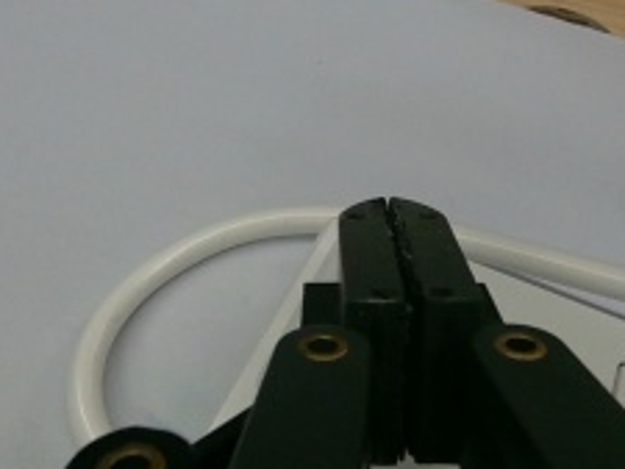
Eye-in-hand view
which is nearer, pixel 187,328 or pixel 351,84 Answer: pixel 187,328
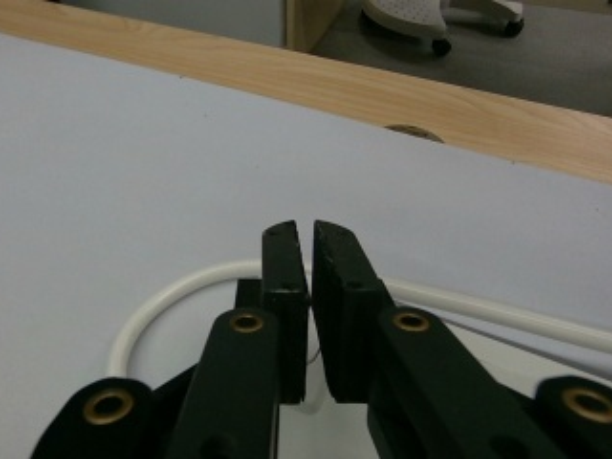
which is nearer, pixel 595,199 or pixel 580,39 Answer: pixel 595,199
